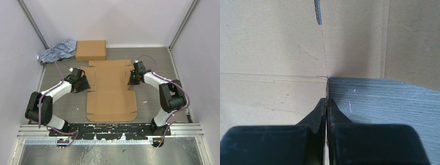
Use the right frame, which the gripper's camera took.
The gripper's remaining advance to be level with the paper box at [271, 51] is 6.7 centimetres.
Laterally, the paper box at [271, 51] lies away from the gripper tips by 7.4 centimetres left.
